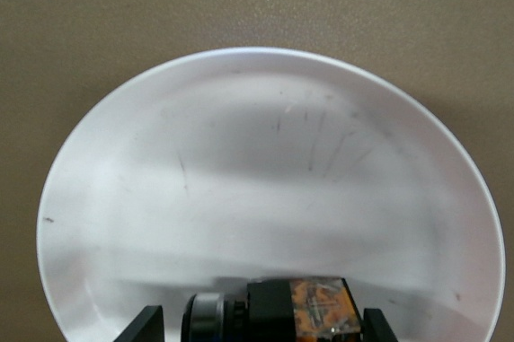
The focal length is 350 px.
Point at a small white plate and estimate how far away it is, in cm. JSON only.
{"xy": [234, 166], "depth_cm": 14.1}
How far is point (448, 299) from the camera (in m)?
0.148
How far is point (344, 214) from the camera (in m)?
0.144
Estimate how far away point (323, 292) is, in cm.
14.4
